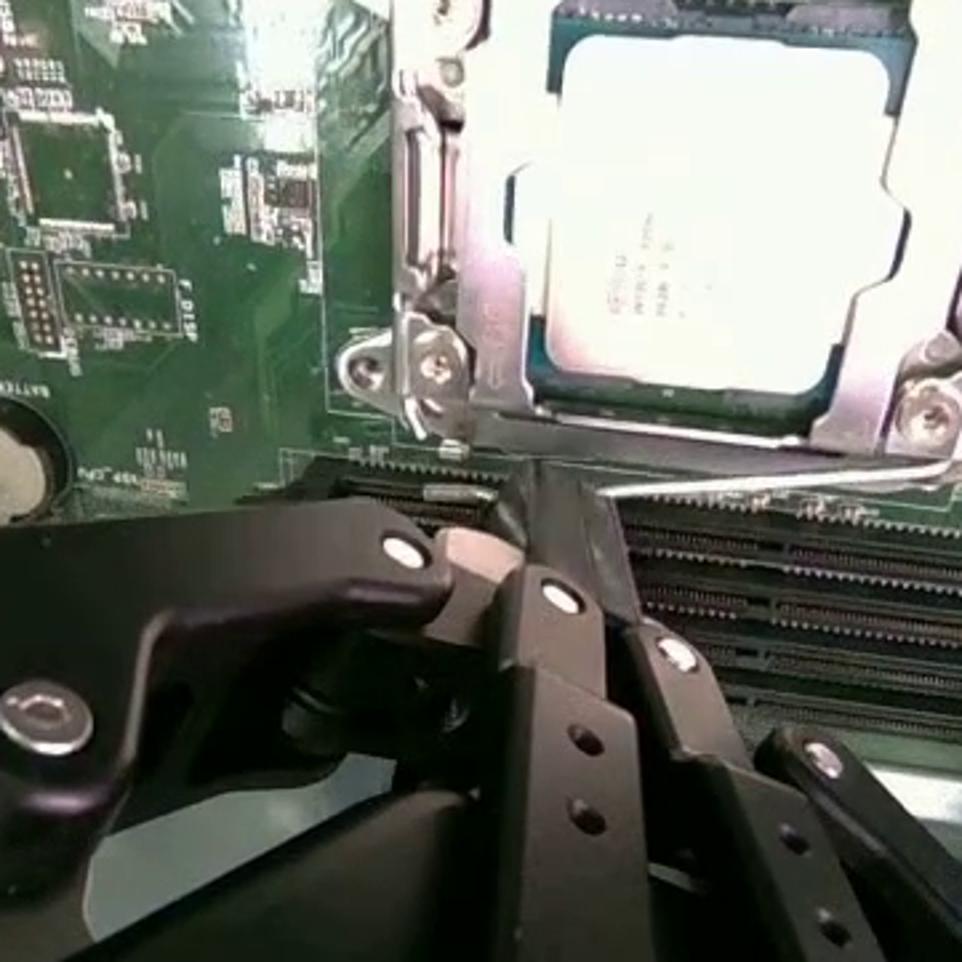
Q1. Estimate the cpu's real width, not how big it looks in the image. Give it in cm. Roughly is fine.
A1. The cpu: about 4cm.

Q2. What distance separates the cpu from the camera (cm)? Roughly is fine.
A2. Looks like 13cm.

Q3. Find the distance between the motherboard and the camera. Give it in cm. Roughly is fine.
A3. Close to 16cm.

